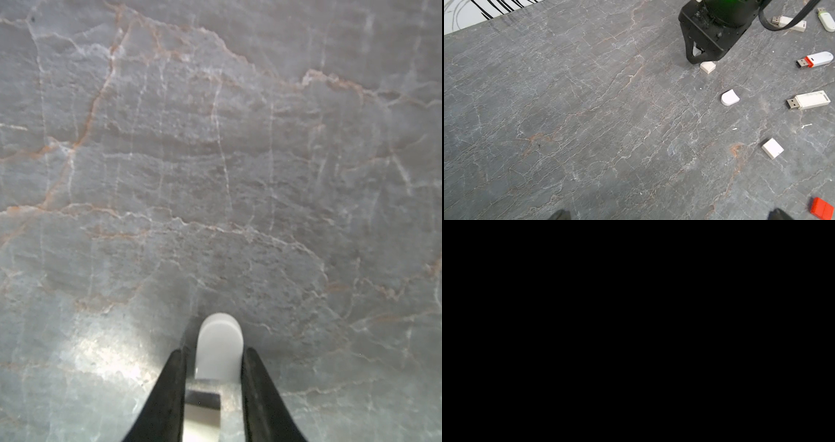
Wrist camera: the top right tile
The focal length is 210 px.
Prompt: How far would the fingers have to move in a straight line to touch the red cover at (823, 209) in mm? No need to be exact.
Response: Approx. 204 millimetres.

Prompt: How far should the hand move laterally to line up with the square white cover at (772, 147) in mm? No need to be exact.
Response: 124 millimetres to the right.

Prompt: What is the depth gap between the gripper fingertips and the square white cover at (772, 147), along the approach direction only in mm? No need to be exact.
Response: Approx. 133 millimetres.

